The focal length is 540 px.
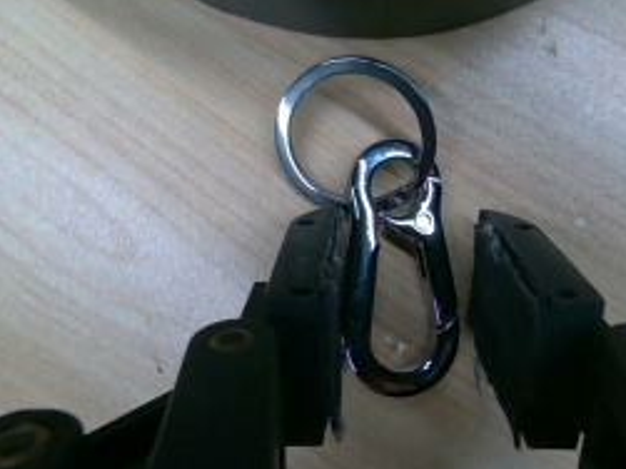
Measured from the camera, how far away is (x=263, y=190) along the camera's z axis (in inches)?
4.33

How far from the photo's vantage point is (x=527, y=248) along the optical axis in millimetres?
78

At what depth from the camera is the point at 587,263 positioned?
0.104 metres

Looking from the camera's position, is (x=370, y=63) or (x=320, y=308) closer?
(x=320, y=308)

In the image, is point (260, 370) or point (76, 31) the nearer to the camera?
point (260, 370)

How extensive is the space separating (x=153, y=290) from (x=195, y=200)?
0.81 inches

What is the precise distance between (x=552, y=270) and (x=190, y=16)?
0.083 m

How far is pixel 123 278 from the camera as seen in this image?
115mm

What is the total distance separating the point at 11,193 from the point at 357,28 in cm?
7.7

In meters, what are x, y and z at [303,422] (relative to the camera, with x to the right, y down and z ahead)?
(-0.001, 0.027, 0.077)

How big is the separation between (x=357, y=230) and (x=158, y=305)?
0.158ft

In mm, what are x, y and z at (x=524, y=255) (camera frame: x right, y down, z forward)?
(31, 3, 76)

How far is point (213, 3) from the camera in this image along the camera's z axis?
10.4cm

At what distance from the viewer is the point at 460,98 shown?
10.4 cm

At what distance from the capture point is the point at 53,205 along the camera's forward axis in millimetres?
115

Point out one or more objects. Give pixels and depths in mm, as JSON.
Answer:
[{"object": "carabiner", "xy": [395, 285], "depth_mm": 100}]

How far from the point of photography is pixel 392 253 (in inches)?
3.75
